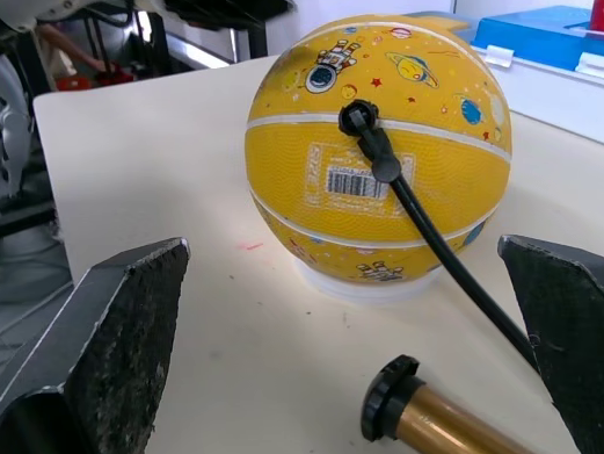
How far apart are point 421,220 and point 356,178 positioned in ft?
0.124

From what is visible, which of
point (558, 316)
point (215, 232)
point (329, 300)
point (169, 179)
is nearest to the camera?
point (558, 316)

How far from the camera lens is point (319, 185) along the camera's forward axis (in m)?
0.237

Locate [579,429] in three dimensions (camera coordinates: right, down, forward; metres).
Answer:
(0.047, 0.034, 0.076)

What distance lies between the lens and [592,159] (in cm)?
45.9

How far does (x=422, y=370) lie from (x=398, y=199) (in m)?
0.103

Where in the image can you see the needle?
(361,122)

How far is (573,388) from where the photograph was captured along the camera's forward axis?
3.03 inches

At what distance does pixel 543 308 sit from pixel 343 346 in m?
0.197

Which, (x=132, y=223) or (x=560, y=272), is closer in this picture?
(x=560, y=272)

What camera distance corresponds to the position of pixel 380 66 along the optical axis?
0.229m

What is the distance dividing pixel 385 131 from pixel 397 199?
3.4 cm

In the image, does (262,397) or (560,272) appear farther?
(262,397)

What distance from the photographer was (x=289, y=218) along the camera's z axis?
257 mm

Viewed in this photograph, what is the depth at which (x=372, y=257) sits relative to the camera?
25.0 cm

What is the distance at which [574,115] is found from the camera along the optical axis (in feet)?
1.625

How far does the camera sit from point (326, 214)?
0.792ft

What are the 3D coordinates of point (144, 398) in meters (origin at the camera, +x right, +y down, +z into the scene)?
(-0.026, 0.028, 0.075)
